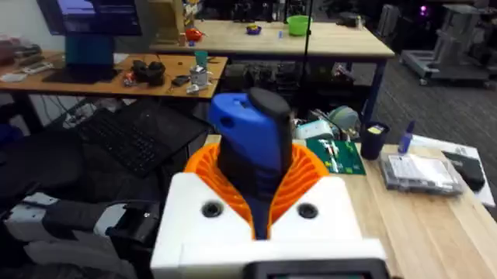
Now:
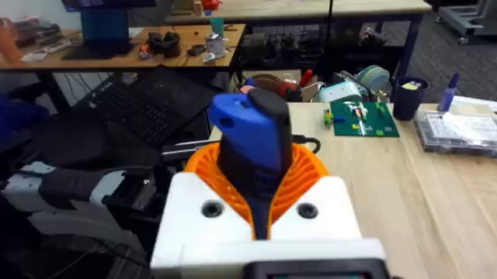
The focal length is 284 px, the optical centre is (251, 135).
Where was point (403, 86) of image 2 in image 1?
[369, 129]
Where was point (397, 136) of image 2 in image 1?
[364, 174]
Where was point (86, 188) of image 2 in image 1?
[90, 220]
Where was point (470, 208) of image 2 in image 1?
[424, 241]
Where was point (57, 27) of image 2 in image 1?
[38, 48]
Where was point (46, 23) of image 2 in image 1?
[26, 43]
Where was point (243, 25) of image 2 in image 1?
[225, 59]
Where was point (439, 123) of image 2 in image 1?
[398, 164]
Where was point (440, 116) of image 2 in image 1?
[400, 157]
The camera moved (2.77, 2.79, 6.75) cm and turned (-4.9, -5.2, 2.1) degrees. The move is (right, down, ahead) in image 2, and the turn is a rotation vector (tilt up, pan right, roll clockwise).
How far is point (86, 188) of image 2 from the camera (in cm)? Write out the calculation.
Same point in image 1: (90, 220)
Lens distortion: small
With the camera's turn undone = (90, 220) rotated by (4.9, 5.2, -2.1) degrees = (128, 196)
Shift in x = 128 - 86 = 42 px
Pixels from centre = 128 - 251 = -123 px
Depth = (focal length * move right - pixels from centre * move ahead) / shift = (284 * 2.77 - (-123) * 6.75) / 42 = (786.68 - (-830.25)) / 42 = 1616.93 / 42 = 38.5 cm
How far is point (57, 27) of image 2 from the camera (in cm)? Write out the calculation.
Same point in image 1: (38, 48)
Lens distortion: small
With the camera's turn undone = (38, 48) rotated by (4.9, 5.2, -2.1) degrees = (67, 34)
Shift in x = 67 - 57 = 10 px
Pixels from centre = 67 - 251 = -184 px
Depth = (focal length * move right - pixels from centre * move ahead) / shift = (284 * 2.77 - (-184) * 6.75) / 10 = (786.68 - (-1242)) / 10 = 2028.68 / 10 = 202.9 cm
